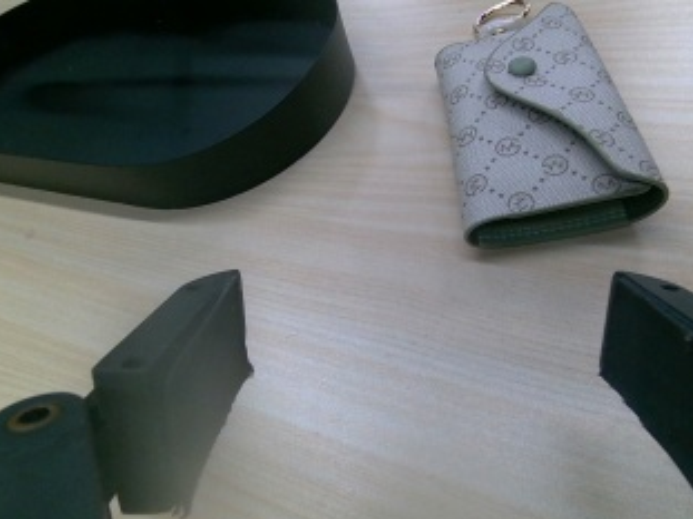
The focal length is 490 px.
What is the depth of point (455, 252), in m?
0.178
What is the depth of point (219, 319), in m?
0.086
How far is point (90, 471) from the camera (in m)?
0.053
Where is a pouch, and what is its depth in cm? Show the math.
Pixel: (549, 130)
Opposite edges: (450, 135), (623, 102)
Apparent span = sqrt((623 - 450)^2 + (135 - 102)^2) = 176 px
Real span ≈ 6.1 cm
Depth = focal length * real span / apparent span = 490 * 6.1 / 176 = 17.0 cm
